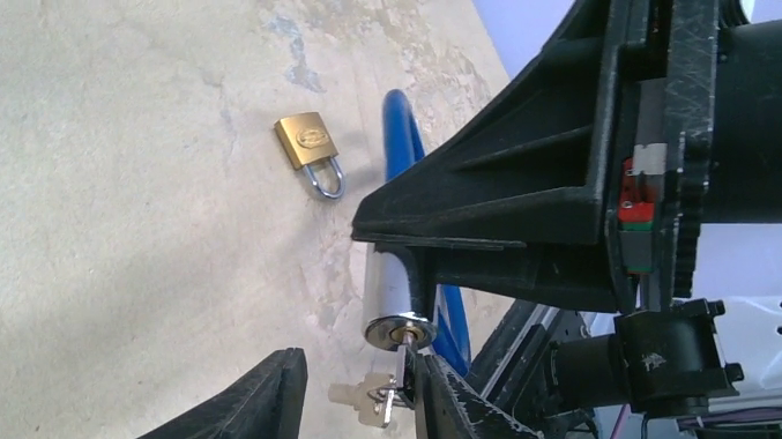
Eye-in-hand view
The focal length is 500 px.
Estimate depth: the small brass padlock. 31.1 cm
